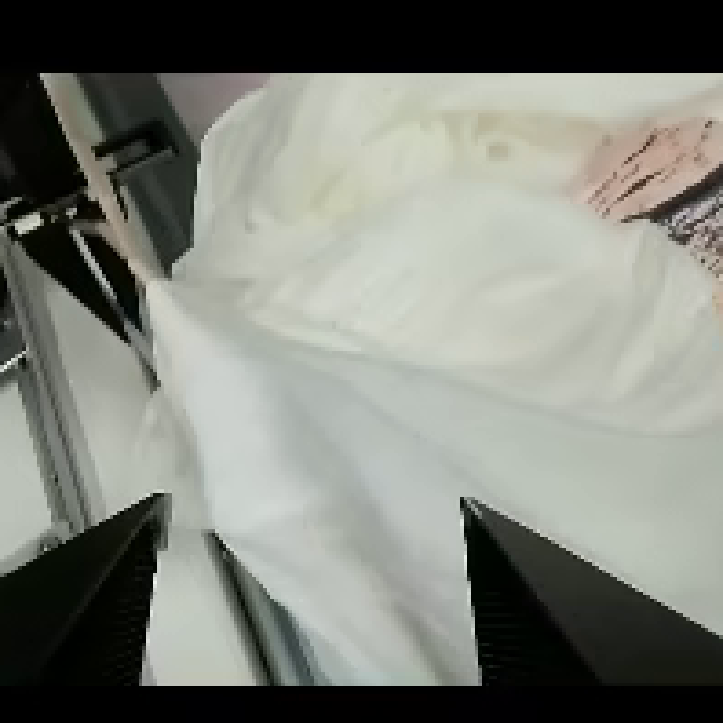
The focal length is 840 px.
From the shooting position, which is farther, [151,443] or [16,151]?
[151,443]

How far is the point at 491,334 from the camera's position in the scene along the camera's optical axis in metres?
0.46

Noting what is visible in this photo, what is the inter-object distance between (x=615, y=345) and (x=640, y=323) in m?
0.02

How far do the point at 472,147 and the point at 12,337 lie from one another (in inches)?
15.45

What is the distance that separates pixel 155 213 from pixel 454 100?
307 mm

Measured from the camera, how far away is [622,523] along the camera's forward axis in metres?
0.40

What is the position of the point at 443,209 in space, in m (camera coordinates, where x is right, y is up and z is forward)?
(0.046, 0.085, 0.481)

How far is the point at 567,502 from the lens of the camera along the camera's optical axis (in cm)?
40.7

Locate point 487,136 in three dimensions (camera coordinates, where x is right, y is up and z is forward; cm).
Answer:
(8.0, 14.4, 55.9)

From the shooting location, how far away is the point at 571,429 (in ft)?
1.39

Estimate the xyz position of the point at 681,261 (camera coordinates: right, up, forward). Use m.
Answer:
(0.168, 0.052, 0.460)

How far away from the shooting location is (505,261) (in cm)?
47.0

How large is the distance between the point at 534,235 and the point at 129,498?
0.32 meters

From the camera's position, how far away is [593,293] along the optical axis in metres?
0.46

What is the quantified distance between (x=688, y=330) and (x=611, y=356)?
0.127 ft

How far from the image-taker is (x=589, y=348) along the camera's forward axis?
1.483 ft

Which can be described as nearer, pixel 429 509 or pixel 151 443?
pixel 429 509

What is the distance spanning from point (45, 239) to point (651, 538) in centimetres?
33.2

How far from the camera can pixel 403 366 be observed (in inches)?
17.61

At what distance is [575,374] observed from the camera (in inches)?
17.64
